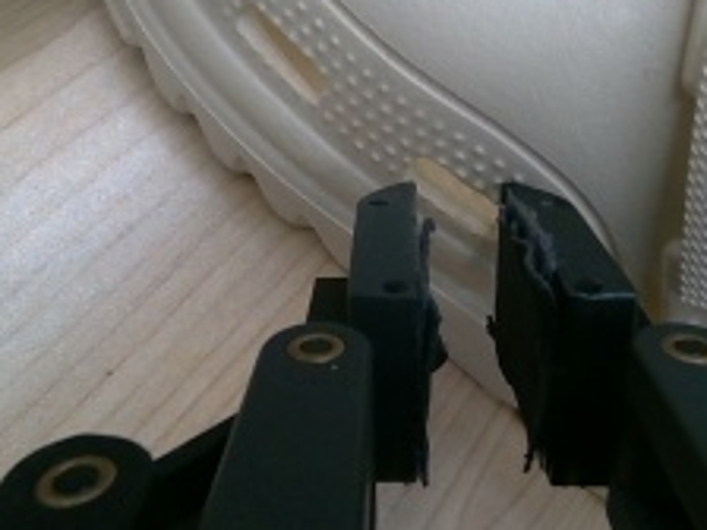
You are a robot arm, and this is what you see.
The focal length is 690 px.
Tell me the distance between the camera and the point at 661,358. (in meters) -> About 0.068 meters.
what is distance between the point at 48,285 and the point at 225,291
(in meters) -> About 0.031 meters.
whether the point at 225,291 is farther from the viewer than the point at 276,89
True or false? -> True.
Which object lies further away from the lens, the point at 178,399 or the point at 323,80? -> The point at 178,399.
